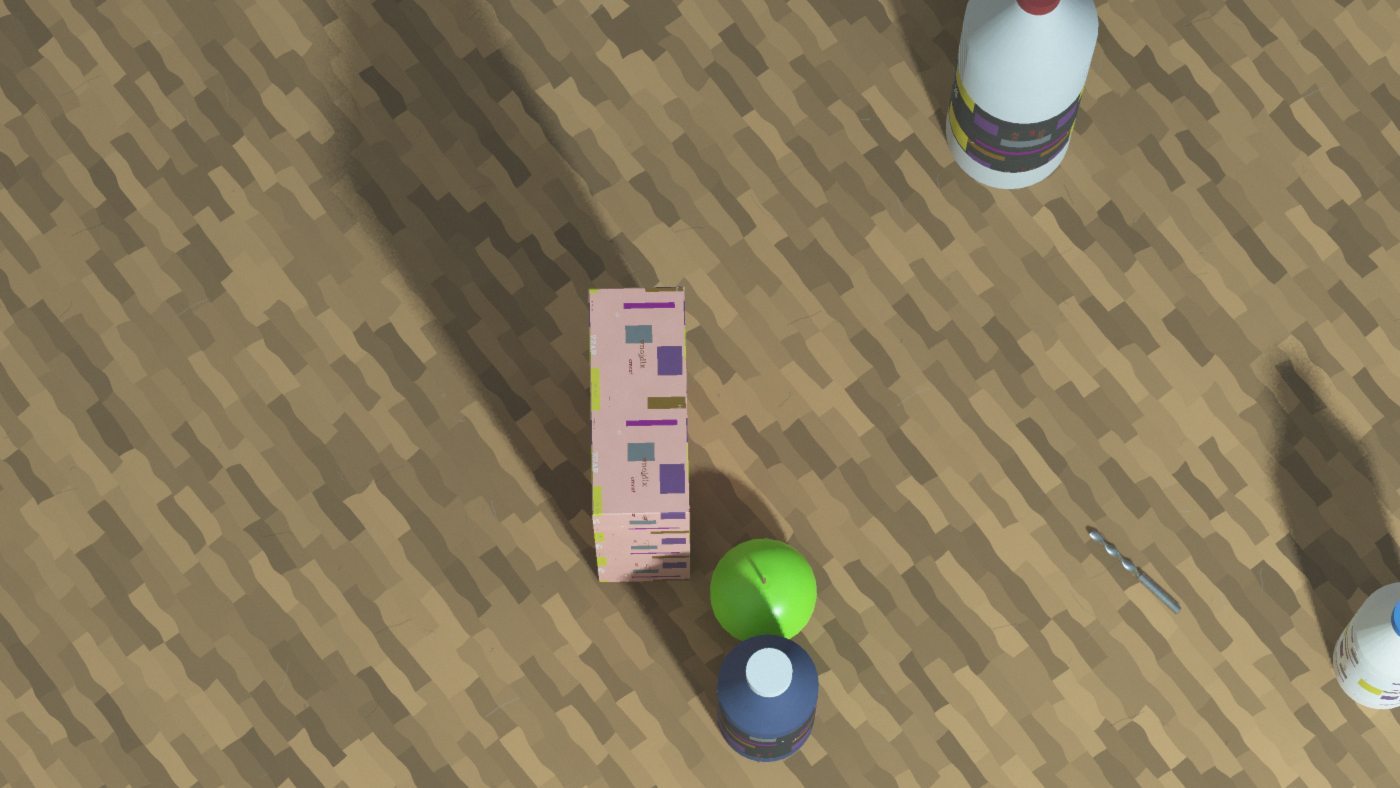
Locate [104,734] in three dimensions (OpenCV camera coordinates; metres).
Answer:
(-0.406, 0.232, 3.119)

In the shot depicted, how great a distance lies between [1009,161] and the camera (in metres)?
3.147

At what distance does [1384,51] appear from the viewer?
3.236 meters

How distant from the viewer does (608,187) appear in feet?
10.538

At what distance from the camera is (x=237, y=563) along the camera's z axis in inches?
123.91

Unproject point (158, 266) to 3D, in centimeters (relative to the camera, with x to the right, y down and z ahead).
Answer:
(-37.9, -8.9, 319.8)

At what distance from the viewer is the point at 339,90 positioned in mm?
3229

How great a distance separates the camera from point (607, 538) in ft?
9.857

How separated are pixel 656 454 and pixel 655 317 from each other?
0.091 metres

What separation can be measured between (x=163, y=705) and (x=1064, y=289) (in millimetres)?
687

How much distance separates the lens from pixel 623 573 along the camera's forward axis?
311.6 centimetres

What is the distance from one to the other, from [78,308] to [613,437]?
0.459m

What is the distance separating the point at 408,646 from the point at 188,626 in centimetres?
15.2

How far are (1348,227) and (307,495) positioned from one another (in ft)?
2.462

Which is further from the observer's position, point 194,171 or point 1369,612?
point 194,171

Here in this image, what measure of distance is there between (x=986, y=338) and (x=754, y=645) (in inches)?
12.48

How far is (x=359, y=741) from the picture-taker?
3.118m

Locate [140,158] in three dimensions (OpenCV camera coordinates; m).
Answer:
(-0.394, -0.166, 3.217)

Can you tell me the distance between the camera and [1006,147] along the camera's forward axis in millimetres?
3117
